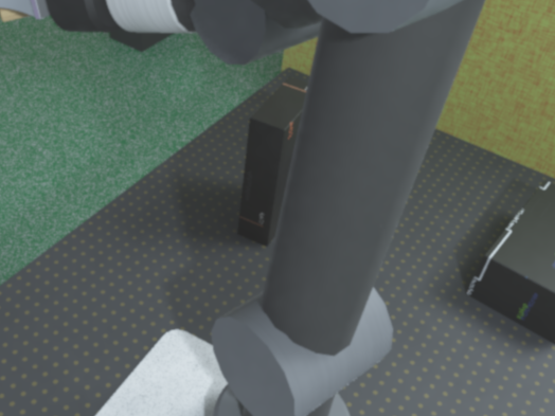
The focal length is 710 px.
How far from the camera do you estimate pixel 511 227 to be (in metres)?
0.775

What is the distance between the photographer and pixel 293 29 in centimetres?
49.7

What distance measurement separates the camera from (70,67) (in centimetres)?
258.8

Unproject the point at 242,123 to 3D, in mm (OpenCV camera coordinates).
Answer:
(-49, -115, 968)

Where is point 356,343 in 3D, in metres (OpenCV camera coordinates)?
(0.055, 0.094, 0.496)

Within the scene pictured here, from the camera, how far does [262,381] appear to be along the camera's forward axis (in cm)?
48.8

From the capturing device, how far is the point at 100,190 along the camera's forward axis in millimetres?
2111

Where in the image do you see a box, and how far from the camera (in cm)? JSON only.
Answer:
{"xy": [549, 260], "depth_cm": 74.3}

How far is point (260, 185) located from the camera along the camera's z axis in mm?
747

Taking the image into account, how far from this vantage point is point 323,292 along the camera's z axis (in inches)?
16.97

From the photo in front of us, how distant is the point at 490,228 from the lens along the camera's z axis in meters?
0.866
